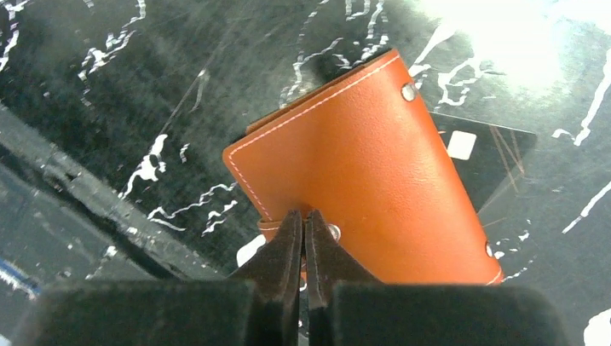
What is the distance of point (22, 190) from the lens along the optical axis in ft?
0.662

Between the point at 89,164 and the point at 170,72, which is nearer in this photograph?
the point at 170,72

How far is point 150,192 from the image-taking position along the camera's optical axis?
0.597 feet

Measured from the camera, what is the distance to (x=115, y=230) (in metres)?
0.206

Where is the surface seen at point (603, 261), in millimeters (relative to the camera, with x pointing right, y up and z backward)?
(128, -38, -156)

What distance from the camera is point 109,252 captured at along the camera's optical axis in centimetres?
20.7

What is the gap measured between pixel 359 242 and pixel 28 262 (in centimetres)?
20.0

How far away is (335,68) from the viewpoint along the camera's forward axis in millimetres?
145

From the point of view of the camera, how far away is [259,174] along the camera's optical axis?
15.3 centimetres

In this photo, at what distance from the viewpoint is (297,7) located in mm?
139

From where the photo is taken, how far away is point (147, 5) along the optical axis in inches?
5.84

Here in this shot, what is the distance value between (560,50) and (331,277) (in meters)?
0.118

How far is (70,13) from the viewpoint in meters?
0.155

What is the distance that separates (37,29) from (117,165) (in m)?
0.067

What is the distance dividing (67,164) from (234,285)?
20.0 cm

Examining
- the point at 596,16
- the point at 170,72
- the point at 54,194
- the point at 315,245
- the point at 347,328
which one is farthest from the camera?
the point at 54,194

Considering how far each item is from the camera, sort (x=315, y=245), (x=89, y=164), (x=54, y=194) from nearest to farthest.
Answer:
(x=315, y=245), (x=89, y=164), (x=54, y=194)

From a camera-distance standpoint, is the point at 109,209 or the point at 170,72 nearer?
the point at 170,72

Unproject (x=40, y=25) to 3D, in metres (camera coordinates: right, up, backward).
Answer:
(-0.115, 0.064, -0.159)

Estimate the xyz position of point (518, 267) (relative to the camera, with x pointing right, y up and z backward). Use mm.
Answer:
(96, -42, -164)

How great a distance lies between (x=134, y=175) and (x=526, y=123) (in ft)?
0.571

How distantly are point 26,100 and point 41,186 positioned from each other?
0.168 ft

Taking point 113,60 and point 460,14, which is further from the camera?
point 113,60
